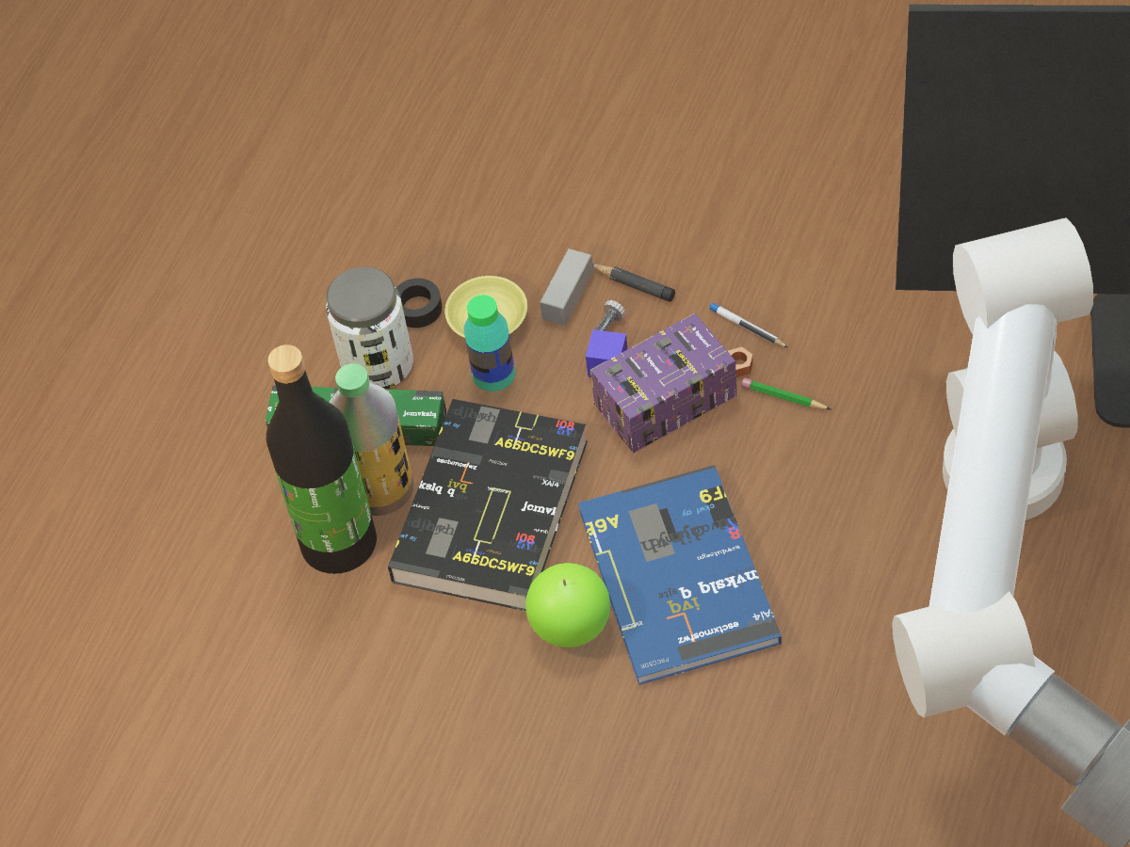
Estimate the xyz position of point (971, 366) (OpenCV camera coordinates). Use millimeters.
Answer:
(353, -49, 2107)

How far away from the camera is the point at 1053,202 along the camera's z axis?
2.244 metres

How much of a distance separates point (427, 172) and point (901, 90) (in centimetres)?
52.9

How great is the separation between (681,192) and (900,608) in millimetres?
564

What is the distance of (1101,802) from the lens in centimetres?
201.3

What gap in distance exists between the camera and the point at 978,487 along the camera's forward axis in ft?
6.770

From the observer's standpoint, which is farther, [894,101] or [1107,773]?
[894,101]

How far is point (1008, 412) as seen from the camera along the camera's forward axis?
2.074 m

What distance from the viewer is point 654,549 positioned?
91.89 inches

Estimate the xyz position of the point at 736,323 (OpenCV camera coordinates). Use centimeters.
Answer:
(17.7, -10.3, 249.6)

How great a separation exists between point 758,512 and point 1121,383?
0.388 m

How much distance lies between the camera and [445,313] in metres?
2.513

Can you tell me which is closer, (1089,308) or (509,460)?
(1089,308)

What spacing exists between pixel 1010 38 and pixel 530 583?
2.230ft

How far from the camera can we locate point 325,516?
7.486ft

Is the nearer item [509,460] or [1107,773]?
[1107,773]

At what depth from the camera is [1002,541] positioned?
2055 millimetres
